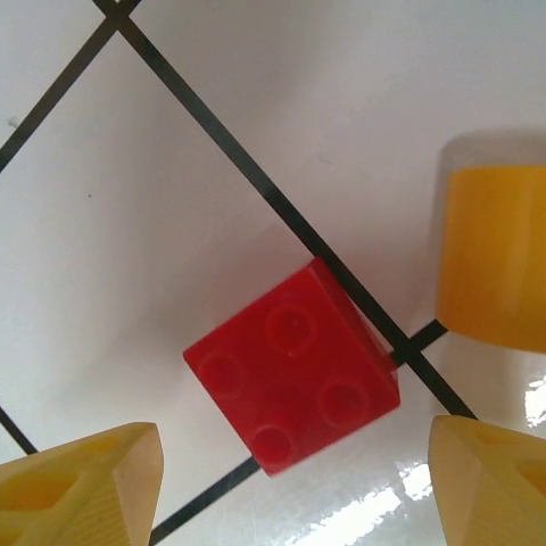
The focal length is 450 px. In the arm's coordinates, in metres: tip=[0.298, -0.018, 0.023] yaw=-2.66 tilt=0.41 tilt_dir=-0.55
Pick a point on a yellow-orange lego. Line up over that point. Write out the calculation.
Yellow-orange lego: pixel (539, 262)
Going straight down, the gripper lands at: (292, 443)
Error right in the picture ≈ 0.045 m
Error up in the picture ≈ 0.038 m
Picture right, in the arm's axes = (cos(yaw), sin(yaw)) = (cos(-2.66), sin(-2.66)) = (-0.886, -0.463)
Picture up, in the arm's axes = (-sin(yaw), cos(yaw)) = (0.463, -0.886)
Move = error right * picture right + error up * picture up = 0.045 * (-0.886, -0.463) + 0.038 * (0.463, -0.886) = (-0.022, -0.055) m
Goal = tip + move = (0.298, -0.018) + (-0.022, -0.055) = (0.276, -0.073) m
Distance to move = sqrt((-0.022)^2 + (-0.055)^2) = 0.059 m
Lined up already (within 0.02 m)? 0.059 >= 0.02, so no
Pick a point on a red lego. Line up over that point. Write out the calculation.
Red lego: pixel (292, 381)
Going straight down, the gripper lands at: (292, 443)
Error right in the picture ≈ 0.001 m
Error up in the picture ≈ 0.015 m
Picture right, in the arm's axes = (cos(yaw), sin(yaw)) = (cos(-2.66), sin(-2.66)) = (-0.886, -0.463)
Picture up, in the arm's axes = (-sin(yaw), cos(yaw)) = (0.463, -0.886)
Move = error right * picture right + error up * picture up = 0.001 * (-0.886, -0.463) + 0.015 * (0.463, -0.886) = (0.006, -0.014) m
Goal = tip + move = (0.298, -0.018) + (0.006, -0.014) = (0.304, -0.032) m
Distance to move = sqrt(0.006^2 + (-0.014)^2) = 0.015 m
Lined up already (within 0.02 m)? 0.015 < 0.02, so yes
